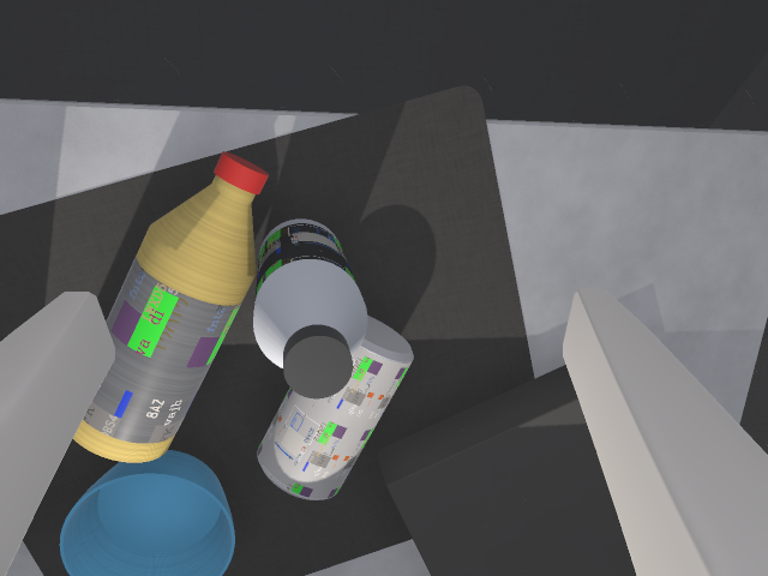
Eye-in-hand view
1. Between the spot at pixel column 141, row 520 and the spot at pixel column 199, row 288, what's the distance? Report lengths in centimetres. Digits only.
23
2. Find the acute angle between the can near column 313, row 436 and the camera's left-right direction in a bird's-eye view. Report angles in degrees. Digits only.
62
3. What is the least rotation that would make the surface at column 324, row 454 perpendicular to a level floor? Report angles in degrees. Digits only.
90
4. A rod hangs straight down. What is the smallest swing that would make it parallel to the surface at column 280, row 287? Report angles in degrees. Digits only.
24
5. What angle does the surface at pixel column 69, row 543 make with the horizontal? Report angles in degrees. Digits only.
79
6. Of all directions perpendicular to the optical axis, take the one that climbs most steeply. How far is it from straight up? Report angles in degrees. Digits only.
69
